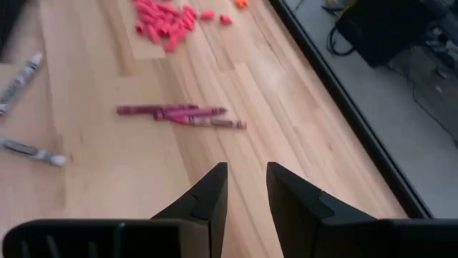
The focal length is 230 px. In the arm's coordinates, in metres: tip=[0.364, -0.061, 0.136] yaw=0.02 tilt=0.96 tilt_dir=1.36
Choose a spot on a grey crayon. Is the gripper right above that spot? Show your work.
Grey crayon: at (26, 74)
Going straight down, the gripper lands at: (195, 224)
Gap right in the image: about -0.188 m
Gap up in the image: about 0.133 m
Image right, in the arm's axes = (cos(yaw), sin(yaw)) = (cos(0.02), sin(0.02)) = (1.000, 0.020)
Image up, in the arm's axes = (-sin(yaw), cos(yaw)) = (-0.020, 1.000)
Move = gap right * image right + gap up * image up = -0.188 * (1.000, 0.020) + 0.133 * (-0.020, 1.000) = (-0.191, 0.129) m
New position = tip + move = (0.364, -0.061) + (-0.191, 0.129) = (0.173, 0.068) m
Length of the move = sqrt((-0.191)^2 + 0.129^2) = 0.230 m
Lined up (within 0.02 m)? 0.230 >= 0.02, so no
